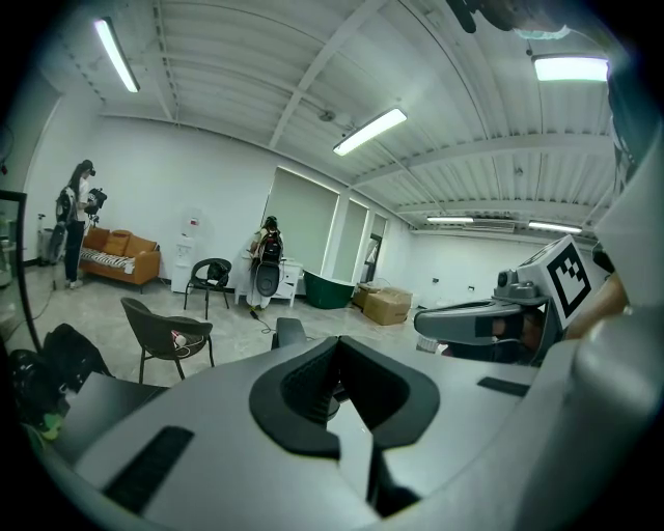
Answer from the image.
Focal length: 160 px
| the surface at (x=458, y=294) distance from lens | 3.76 m |
| the surface at (x=286, y=195) z distance from camera | 2.87 m |
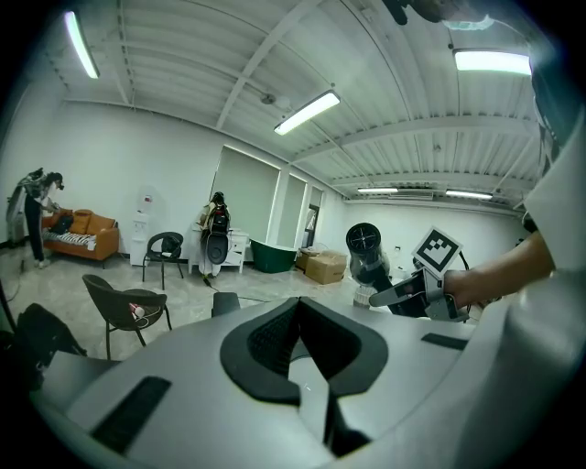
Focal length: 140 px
| the surface at (x=407, y=208) distance from lens | 3.71 m |
| the surface at (x=336, y=242) z distance from camera | 5.29 m |
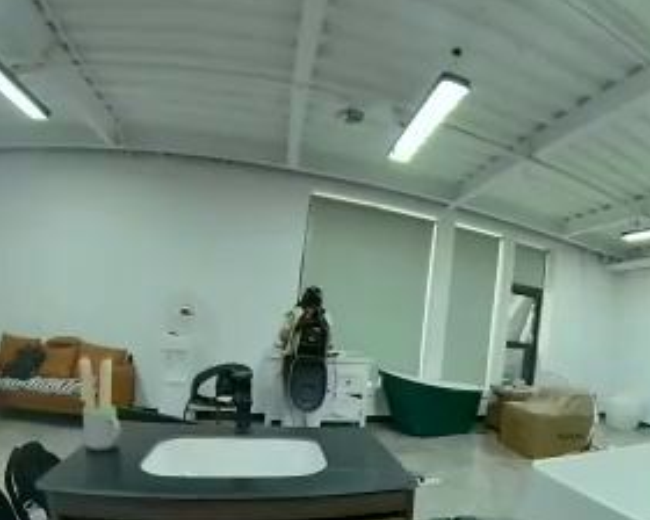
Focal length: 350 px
| the surface at (x=639, y=103) distance from lens | 1.61 m |
| the surface at (x=500, y=270) z distance from camera | 4.24 m |
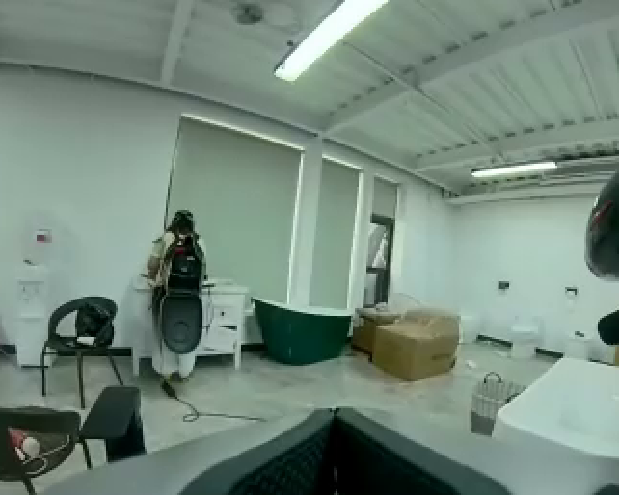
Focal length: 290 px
| the surface at (x=89, y=307) distance from lens | 1.80 m |
| the surface at (x=232, y=405) z distance from camera | 1.89 m |
